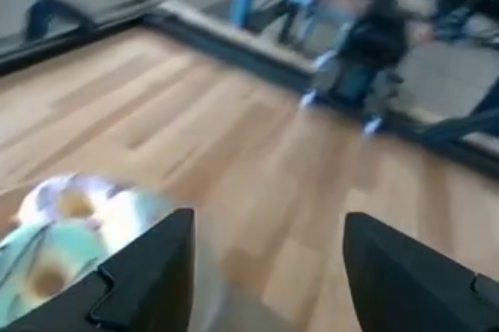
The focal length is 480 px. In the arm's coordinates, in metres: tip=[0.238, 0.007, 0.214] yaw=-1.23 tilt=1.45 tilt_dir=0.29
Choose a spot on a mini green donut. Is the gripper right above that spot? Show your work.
Mini green donut: at (46, 254)
Spot straight below the gripper: below the picture
Gap right in the picture ≈ -0.079 m
Gap up in the picture ≈ 0.144 m
Picture right, in the arm's axes = (cos(yaw), sin(yaw)) = (cos(-1.23), sin(-1.23)) = (0.334, -0.942)
Picture up, in the arm's axes = (-sin(yaw), cos(yaw)) = (0.942, 0.334)
Move = gap right × picture right + gap up × picture up = -0.079 × (0.334, -0.942) + 0.144 × (0.942, 0.334) = (0.109, 0.123) m
Goal = tip + move = (0.238, 0.007) + (0.109, 0.123) = (0.347, 0.130) m
Length of the move = √(0.109² + 0.123²) = 0.164 m
Lined up (within 0.02 m)? 0.164 ≥ 0.02, so no
